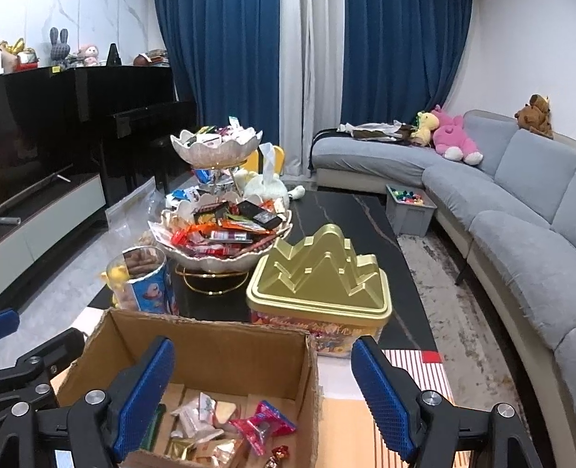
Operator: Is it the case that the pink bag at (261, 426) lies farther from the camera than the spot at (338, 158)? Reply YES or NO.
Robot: NO
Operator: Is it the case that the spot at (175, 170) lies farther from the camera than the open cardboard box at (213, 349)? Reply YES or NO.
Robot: YES
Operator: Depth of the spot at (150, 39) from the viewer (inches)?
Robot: 85.1 inches or so.
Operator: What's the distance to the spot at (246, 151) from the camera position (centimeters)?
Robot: That's 55.4 centimeters.
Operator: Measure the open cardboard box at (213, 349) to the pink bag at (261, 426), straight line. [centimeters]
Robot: 10.9 centimeters
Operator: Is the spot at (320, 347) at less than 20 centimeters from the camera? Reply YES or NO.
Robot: NO
